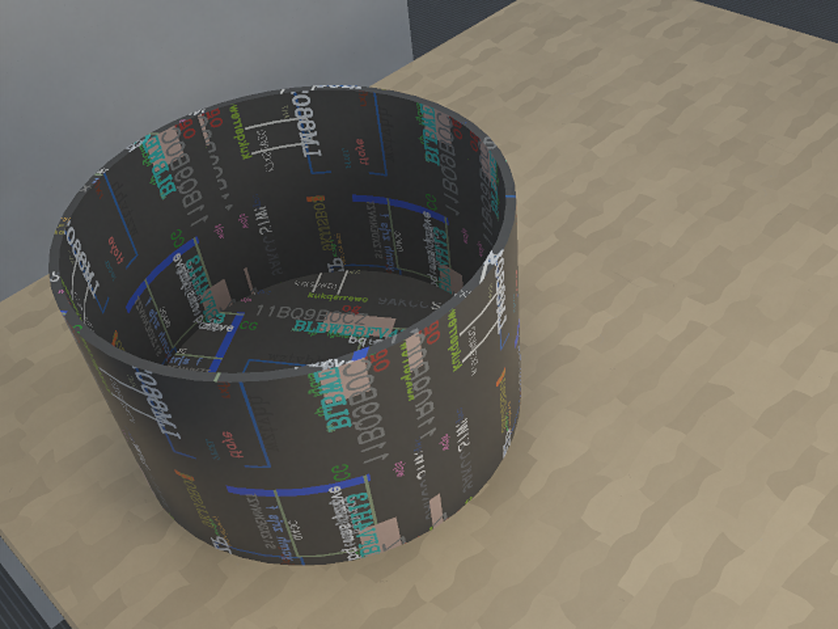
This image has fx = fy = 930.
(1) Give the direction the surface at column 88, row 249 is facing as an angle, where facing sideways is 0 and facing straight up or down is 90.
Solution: Roughly 0 deg
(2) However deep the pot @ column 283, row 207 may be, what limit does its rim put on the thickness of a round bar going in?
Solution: Roughly 21.4 centimeters
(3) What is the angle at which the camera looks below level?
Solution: Roughly 44 deg
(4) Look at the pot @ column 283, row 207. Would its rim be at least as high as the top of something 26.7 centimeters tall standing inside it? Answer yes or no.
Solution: No
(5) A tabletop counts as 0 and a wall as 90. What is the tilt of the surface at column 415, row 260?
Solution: Roughly 90 deg
